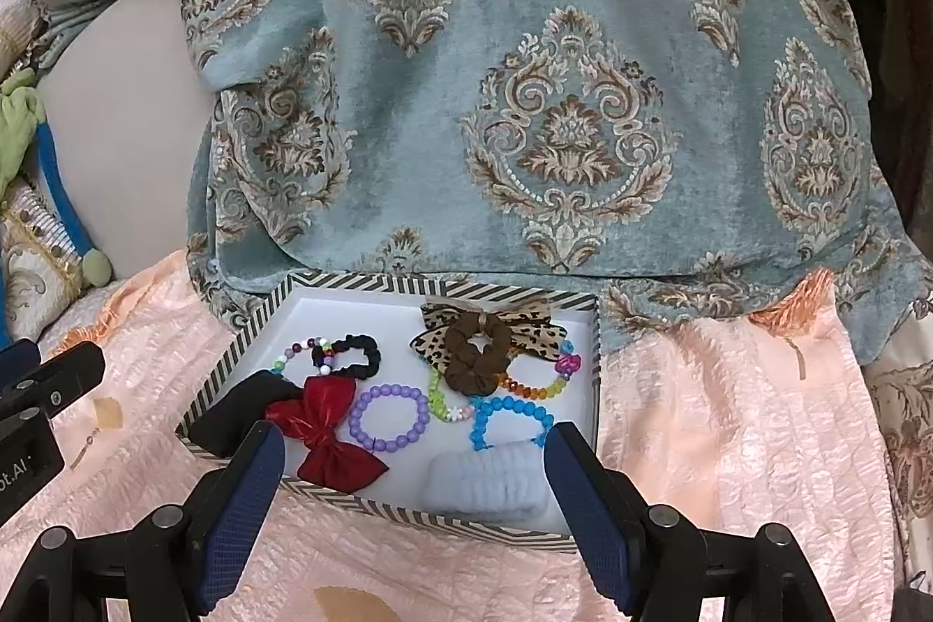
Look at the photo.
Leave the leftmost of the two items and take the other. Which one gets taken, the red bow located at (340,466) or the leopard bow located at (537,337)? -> The leopard bow.
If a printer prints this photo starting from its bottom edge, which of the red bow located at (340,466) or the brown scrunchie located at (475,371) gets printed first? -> The red bow.
